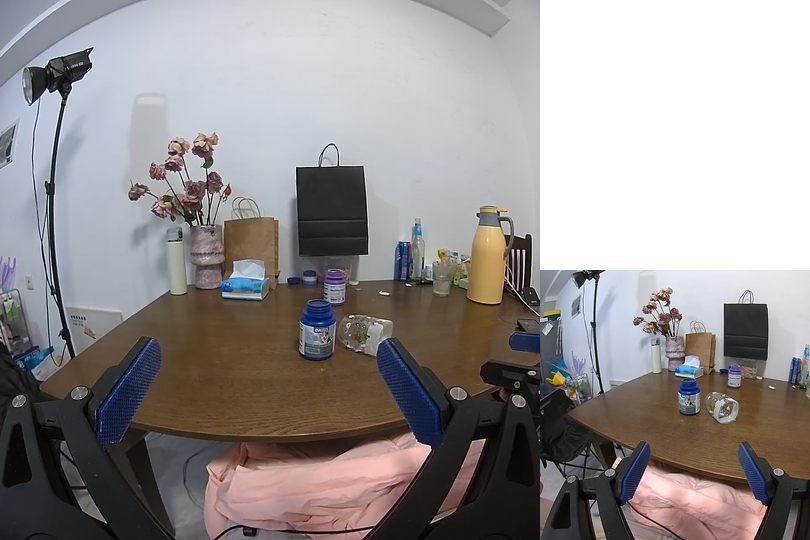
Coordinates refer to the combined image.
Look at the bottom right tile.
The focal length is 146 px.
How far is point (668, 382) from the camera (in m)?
0.744
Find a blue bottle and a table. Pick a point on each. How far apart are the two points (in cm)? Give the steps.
Blue bottle: at (688, 396), depth ≈ 40.0 cm
Table: at (779, 430), depth ≈ 34.5 cm
Gap across the image ≈ 26.5 cm
Depth gap = 40.0 − 34.5 = 5.5 cm
Distance = √(gap across the image² + depth gap²) = √(26.5² + 5.5²) = 27.1 cm
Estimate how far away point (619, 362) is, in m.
1.281
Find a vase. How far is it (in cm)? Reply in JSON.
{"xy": [675, 352], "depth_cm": 91.3}
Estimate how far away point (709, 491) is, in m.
0.251
